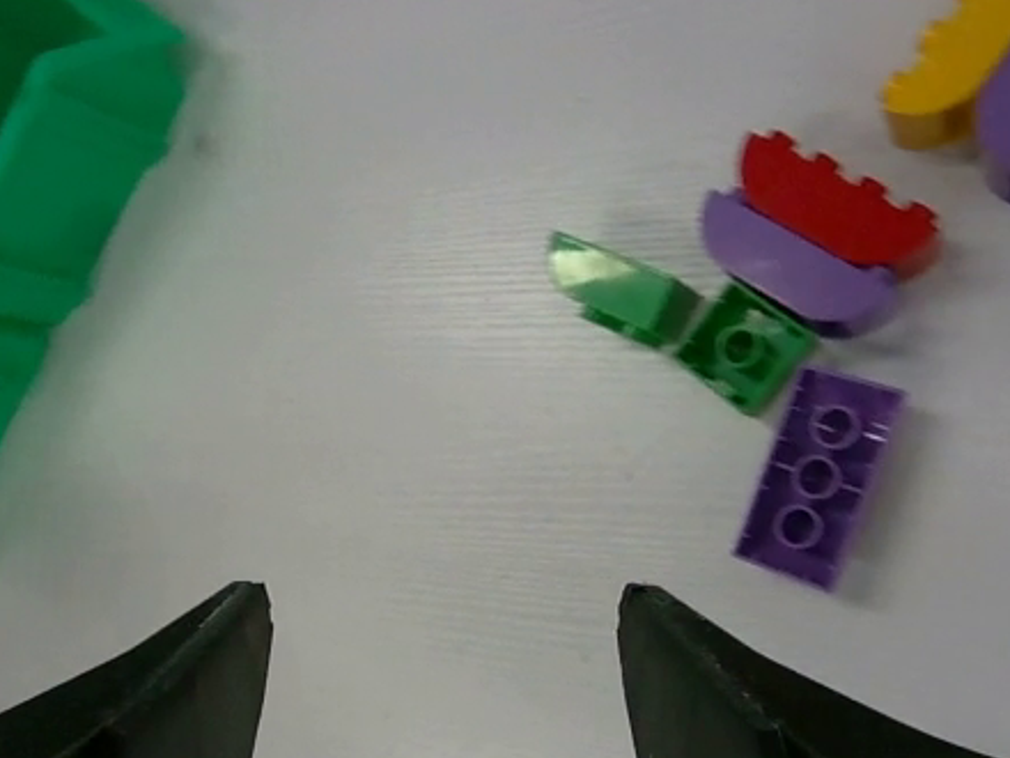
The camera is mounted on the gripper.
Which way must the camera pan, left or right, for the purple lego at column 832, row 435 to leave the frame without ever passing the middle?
left

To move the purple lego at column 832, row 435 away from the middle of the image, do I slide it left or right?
right

